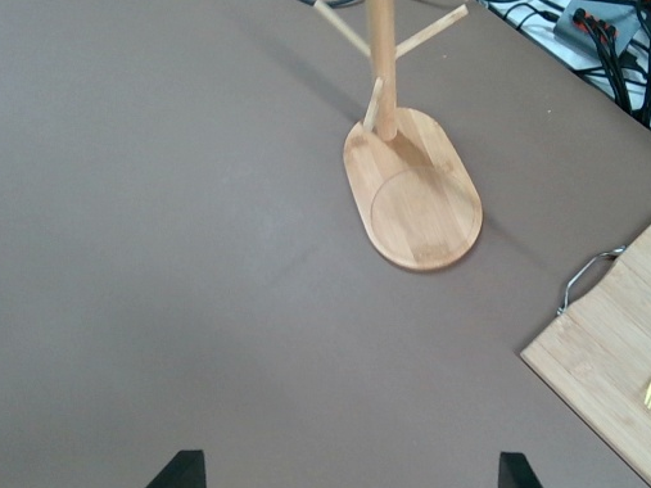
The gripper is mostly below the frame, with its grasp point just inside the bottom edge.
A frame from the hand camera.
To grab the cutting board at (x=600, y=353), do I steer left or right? right
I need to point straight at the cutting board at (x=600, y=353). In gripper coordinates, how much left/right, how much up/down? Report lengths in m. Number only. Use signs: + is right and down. (0.236, 0.033)
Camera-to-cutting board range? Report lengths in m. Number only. 0.516
